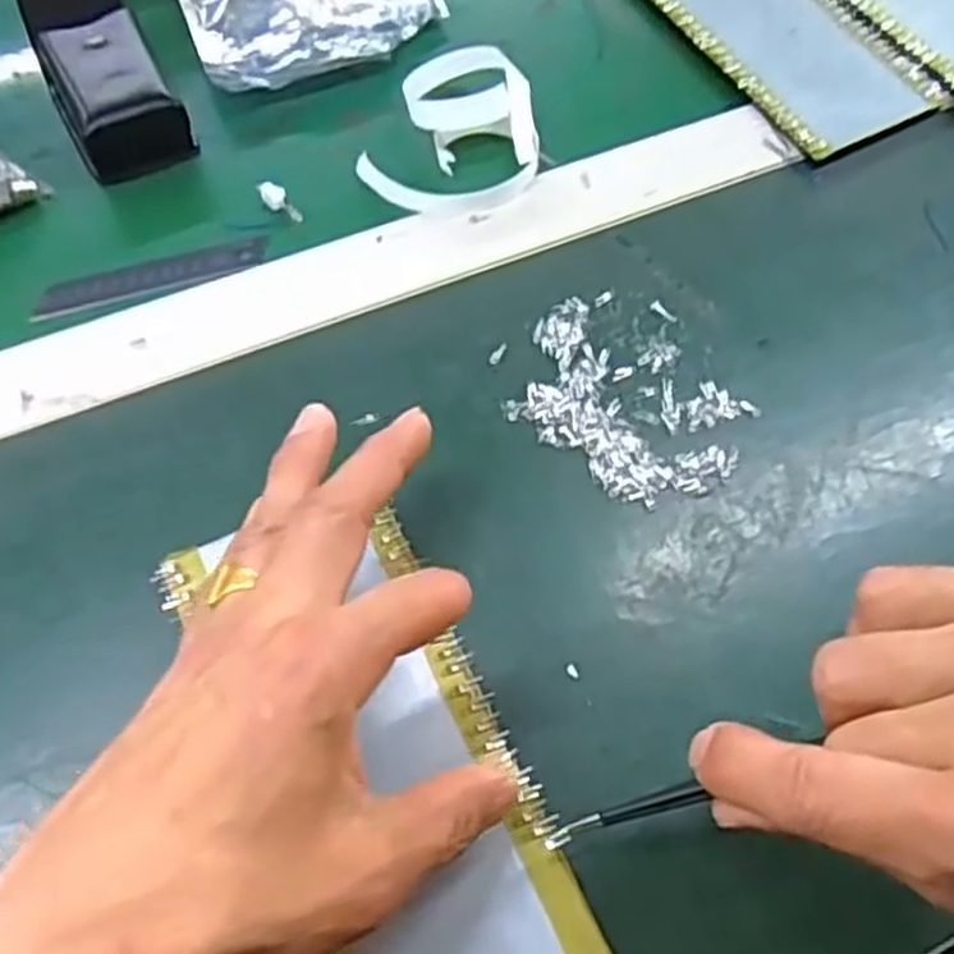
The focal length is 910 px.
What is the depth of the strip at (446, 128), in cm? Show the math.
Edge pixels: (357, 159), (539, 159)
Real size ≈ 8.4 cm
Size in the image = 539 - 357 = 182 px
Distance from the camera = focal length × real size / size in the image = 910 × 8.4 / 182 = 42.0 cm
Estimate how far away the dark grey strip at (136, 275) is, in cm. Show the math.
Edge pixels: (37, 304), (266, 250)
Real size ≈ 10.2 cm
Size in the image = √((266 - 37)² + (304 - 250)²) = 235 px
Distance from the camera = focal length × real size / size in the image = 910 × 10.2 / 235 = 39.5 cm
